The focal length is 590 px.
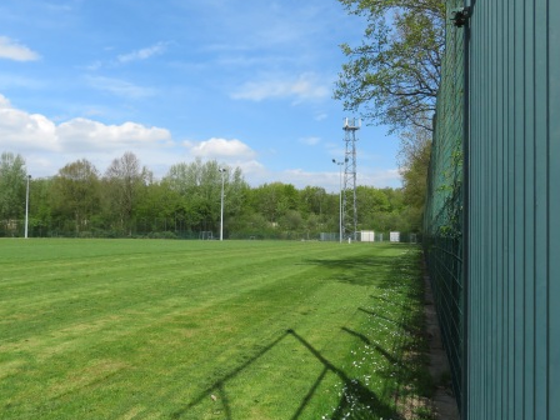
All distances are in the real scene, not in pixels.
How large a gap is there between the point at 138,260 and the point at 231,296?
1360 centimetres

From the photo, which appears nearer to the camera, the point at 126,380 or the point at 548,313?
the point at 548,313

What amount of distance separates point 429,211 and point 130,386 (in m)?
13.4

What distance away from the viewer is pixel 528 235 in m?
1.78

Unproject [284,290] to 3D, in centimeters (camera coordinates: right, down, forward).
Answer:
(10, 204, 1477)

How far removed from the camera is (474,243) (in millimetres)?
3541

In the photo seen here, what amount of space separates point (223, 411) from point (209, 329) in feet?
13.3

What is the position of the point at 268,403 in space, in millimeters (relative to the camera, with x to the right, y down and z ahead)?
(-109, 1753, 5272)

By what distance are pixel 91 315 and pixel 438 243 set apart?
6.52 m

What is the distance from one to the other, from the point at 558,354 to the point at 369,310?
1001 centimetres

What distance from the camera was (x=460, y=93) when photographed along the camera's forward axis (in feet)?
16.8

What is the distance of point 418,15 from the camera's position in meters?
18.5

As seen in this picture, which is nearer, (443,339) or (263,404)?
(263,404)

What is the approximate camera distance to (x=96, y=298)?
12420 millimetres

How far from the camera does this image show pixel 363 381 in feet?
19.7

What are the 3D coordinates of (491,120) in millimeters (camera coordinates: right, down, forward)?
(954, -402, 2724)

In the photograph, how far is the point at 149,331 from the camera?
8678mm

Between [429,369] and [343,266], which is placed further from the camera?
[343,266]

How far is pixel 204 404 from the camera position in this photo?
5.20 meters

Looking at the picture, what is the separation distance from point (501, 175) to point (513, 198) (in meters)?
0.31

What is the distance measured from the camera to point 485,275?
291 centimetres

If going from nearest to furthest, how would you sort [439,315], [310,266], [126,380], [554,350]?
[554,350]
[126,380]
[439,315]
[310,266]

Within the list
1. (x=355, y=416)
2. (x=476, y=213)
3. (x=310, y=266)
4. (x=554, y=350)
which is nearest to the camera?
(x=554, y=350)
